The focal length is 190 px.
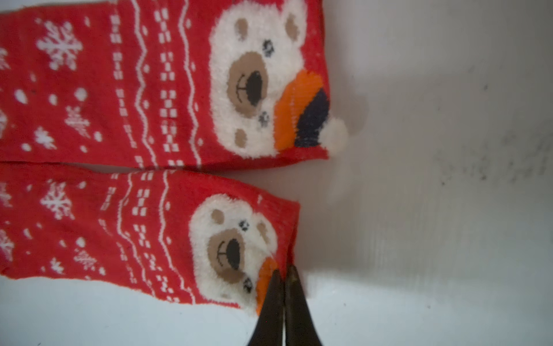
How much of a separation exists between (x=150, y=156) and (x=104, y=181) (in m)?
0.04

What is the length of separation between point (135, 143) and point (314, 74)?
9.7cm

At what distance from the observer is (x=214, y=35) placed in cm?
8.5

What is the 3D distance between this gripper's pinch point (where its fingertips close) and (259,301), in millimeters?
17

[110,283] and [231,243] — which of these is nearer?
[231,243]

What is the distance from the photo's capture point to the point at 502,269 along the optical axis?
0.09m

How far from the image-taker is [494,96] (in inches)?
3.23

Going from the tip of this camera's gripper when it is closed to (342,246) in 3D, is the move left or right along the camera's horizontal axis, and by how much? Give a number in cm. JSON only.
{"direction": "right", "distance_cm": 3.5}

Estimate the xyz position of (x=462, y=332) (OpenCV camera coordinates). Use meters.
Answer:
(0.097, 0.079, 0.101)

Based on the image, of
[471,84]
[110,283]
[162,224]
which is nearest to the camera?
[471,84]

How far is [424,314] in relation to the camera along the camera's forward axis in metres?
0.10

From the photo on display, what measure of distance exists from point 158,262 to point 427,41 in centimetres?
16.9

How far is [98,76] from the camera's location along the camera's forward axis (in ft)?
0.33

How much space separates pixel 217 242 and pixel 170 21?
0.334ft

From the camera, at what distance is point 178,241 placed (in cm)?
10.5

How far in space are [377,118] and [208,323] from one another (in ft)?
0.50

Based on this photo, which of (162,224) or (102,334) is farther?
(102,334)

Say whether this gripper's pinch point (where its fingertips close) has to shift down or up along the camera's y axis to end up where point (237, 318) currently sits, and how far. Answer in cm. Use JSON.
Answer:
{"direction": "down", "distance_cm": 3.6}

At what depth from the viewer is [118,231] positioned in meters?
0.11

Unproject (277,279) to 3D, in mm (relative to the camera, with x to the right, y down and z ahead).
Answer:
(0, 44, 84)

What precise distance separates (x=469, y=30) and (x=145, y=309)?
9.01 inches

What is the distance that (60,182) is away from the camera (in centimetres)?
11.6

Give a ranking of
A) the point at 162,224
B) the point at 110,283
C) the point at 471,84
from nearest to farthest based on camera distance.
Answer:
the point at 471,84 → the point at 162,224 → the point at 110,283

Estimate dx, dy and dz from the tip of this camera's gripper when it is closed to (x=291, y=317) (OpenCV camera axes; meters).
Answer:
(0.004, -0.004, -0.029)

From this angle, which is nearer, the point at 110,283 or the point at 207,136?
the point at 207,136

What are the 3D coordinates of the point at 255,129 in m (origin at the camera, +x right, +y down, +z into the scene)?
(-0.010, -0.018, 0.088)

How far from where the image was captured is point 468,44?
8.1 centimetres
